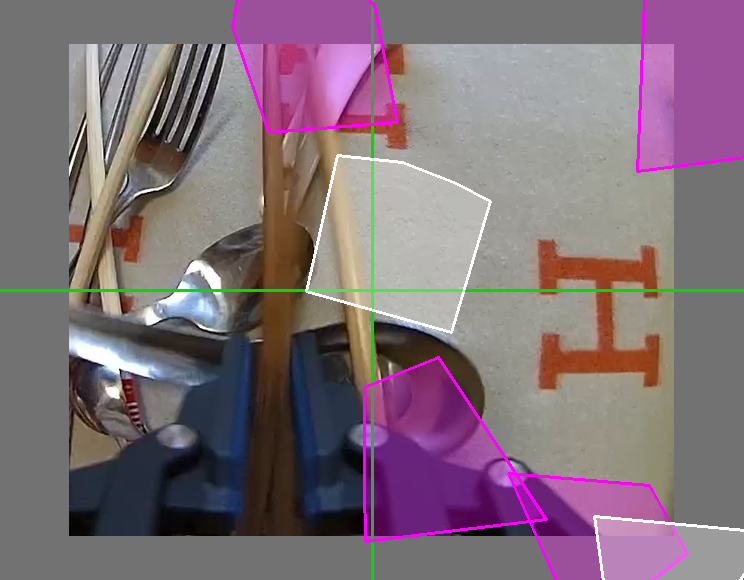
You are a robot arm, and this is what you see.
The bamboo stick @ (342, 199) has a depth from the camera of 13.6 cm.
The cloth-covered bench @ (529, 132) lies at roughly 14.1 cm from the camera.
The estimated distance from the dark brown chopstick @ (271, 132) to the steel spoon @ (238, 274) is 4.7 cm.
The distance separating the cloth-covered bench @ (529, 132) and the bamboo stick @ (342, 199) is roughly 6.7 cm.
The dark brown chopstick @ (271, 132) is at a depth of 13.8 cm.
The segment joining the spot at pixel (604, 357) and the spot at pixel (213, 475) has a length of 11.7 cm.
